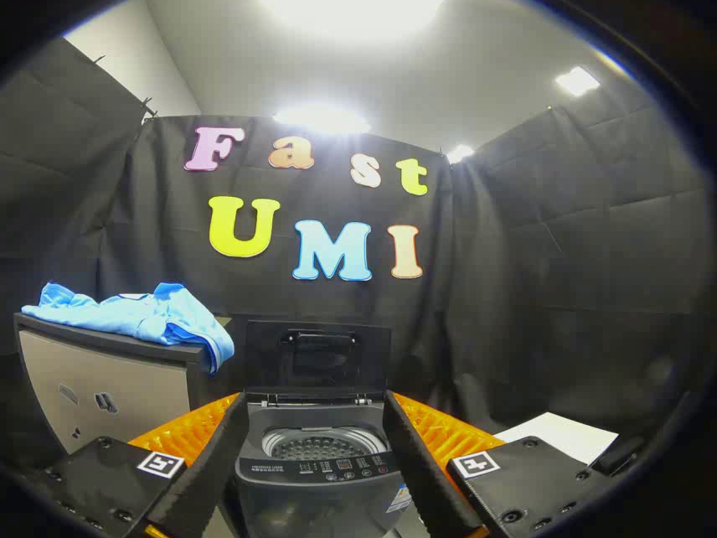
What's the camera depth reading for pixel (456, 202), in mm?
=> 1417 millimetres
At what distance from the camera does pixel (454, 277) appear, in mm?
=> 1321 millimetres
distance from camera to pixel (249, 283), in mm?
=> 1091 millimetres
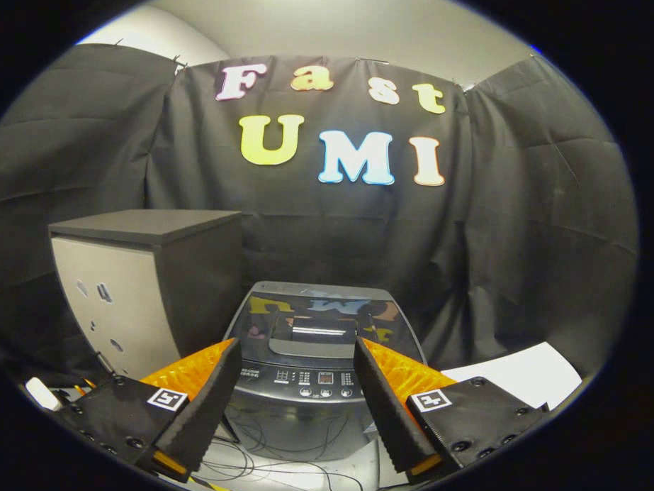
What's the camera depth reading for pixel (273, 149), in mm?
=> 1006 millimetres
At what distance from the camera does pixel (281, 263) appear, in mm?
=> 1075 millimetres
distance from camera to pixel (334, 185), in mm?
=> 1045 millimetres
